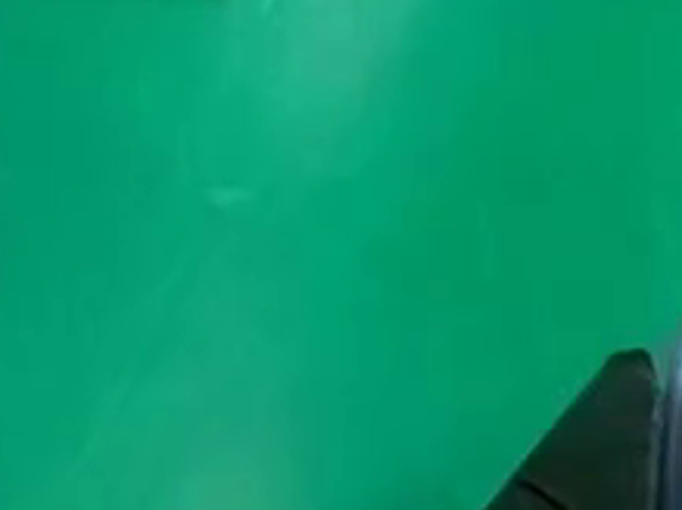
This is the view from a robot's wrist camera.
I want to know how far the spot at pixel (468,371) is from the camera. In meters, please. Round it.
0.30
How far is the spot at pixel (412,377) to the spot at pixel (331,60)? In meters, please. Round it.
0.11
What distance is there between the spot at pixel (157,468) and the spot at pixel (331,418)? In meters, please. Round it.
0.05
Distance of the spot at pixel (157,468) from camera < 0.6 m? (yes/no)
Yes
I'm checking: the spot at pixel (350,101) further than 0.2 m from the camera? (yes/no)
Yes
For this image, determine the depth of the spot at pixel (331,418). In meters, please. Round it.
0.30
